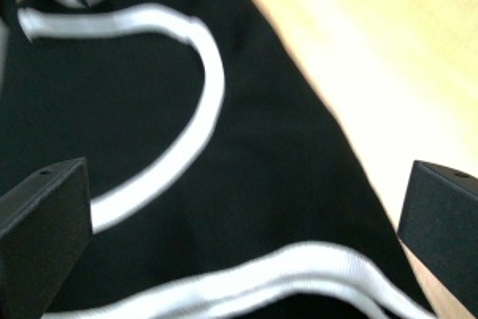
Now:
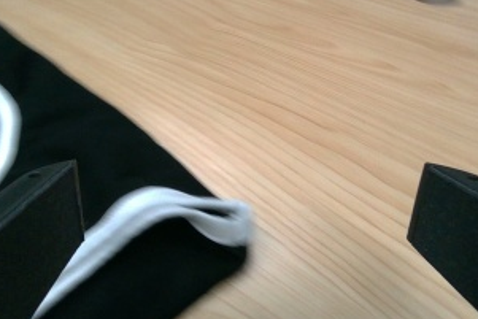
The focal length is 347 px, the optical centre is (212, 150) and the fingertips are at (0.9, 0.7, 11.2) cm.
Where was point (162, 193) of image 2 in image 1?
[359, 268]
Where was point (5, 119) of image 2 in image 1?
[213, 85]
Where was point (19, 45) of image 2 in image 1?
out of view
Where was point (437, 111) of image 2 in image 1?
out of view
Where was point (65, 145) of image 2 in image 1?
[263, 139]
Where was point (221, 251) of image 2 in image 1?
out of view
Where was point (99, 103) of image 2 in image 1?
[311, 97]
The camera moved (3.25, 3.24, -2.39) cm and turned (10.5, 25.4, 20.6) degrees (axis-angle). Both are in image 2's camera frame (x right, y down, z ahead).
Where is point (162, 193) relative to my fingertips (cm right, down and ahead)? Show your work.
In image 1: (359, 268)
Lens distortion: small
Corrected for the turn = (359, 268) rotated by (-10.5, -25.4, -20.6) degrees = (245, 295)
Disparity in y = 295 - 193 = 102 px
Pixels from centre = 295 - 150 = 145 px
Depth = (focal length · move down - pixels from centre · move ahead) / disparity = (347 · 3.24 - 145 · (-2.39)) / 102 = (1124.28 - (-346.55)) / 102 = 1470.83 / 102 = 14.4 cm
Right of the camera = (x - centre x) · depth / focal length = (162 - 212) · 14.4 / 347 = -2.1 cm
Down from the camera = (y - centre y) · depth / focal length = (193 - 150) · 14.4 / 347 = 1.8 cm
From the fingertips = (right, down, depth) - fingertips = (-2.1, 1.8, 14.4) - (0.9, 0.7, 11.2) = (-3.0, 1.1, 3.2) cm
Is that point where the fingertips would close? no
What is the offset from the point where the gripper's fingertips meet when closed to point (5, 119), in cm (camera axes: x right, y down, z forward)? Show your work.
In image 1: (213, 85)
Lens distortion: small
Corrected for the turn = (213, 85) rotated by (-10.5, -25.4, -20.6) degrees = (39, 179)
Disparity in y = 179 - 119 = 60 px
Pixels from centre = 179 - 150 = 29 px
Depth = (focal length · move down - pixels from centre · move ahead) / disparity = (347 · 3.24 - 29 · (-2.39)) / 60 = (1124.28 - (-69.31)) / 60 = 1193.59 / 60 = 19.9 cm
Right of the camera = (x - centre x) · depth / focal length = (5 - 212) · 19.9 / 347 = -11.9 cm
Down from the camera = (y - centre y) · depth / focal length = (119 - 150) · 19.9 / 347 = -1.8 cm
From the fingertips = (right, down, depth) - fingertips = (-11.9, -1.8, 19.9) - (0.9, 0.7, 11.2) = (-12.8, -2.5, 8.7) cm
Is that point where the fingertips would close? no
